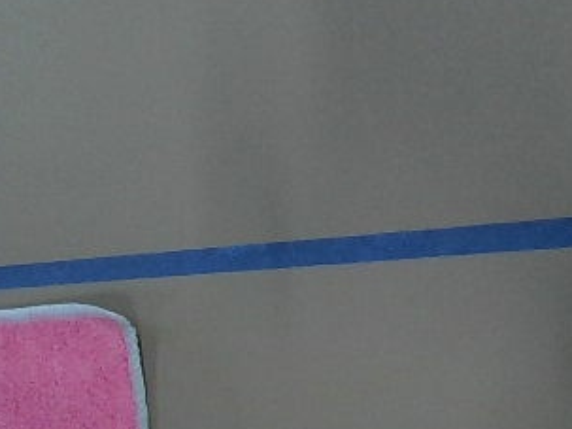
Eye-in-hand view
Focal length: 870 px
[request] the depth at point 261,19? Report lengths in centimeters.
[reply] 34.2 cm
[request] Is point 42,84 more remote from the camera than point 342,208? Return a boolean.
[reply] True
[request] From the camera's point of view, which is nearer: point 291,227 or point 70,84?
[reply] Point 291,227
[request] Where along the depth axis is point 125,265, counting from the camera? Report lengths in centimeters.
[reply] 35.8 cm
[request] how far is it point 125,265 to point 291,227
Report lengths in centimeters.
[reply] 7.5 cm
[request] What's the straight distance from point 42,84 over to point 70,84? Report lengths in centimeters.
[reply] 1.5 cm
